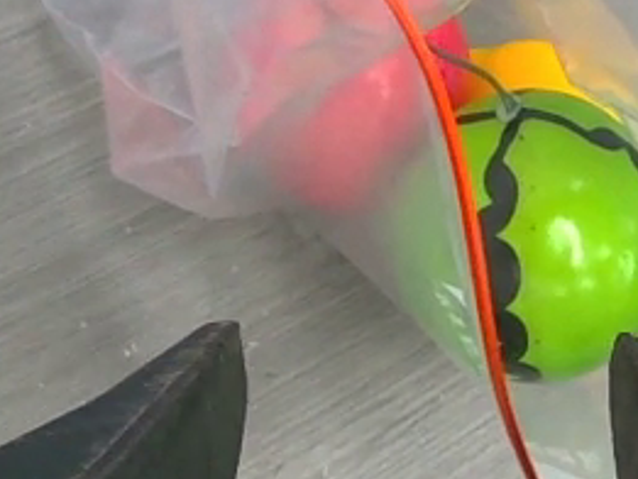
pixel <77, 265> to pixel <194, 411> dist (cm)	24
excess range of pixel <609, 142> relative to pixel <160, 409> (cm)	14
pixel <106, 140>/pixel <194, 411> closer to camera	pixel <194, 411>
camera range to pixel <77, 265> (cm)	34
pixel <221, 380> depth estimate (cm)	12
